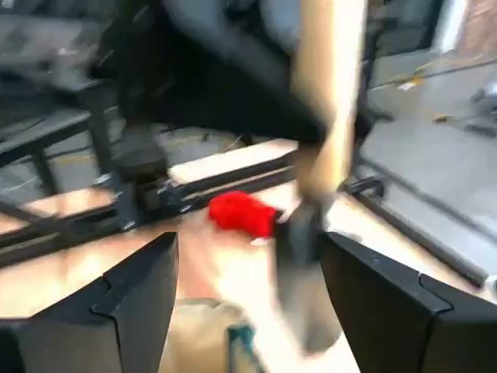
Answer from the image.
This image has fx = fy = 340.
From the fingertips, the distance to the wooden handle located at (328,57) comes to 6 cm.
